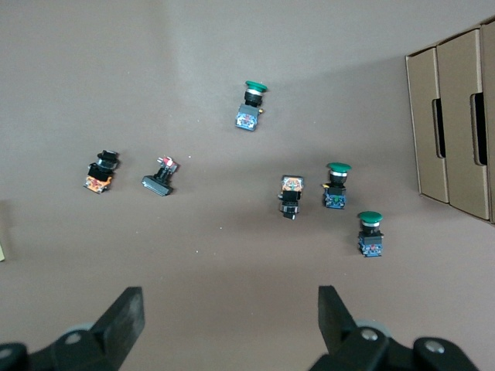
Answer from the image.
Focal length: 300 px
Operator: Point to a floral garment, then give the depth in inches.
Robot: not visible
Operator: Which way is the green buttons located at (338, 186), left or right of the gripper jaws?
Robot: right
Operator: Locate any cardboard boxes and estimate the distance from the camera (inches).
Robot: (455, 117), 16 inches
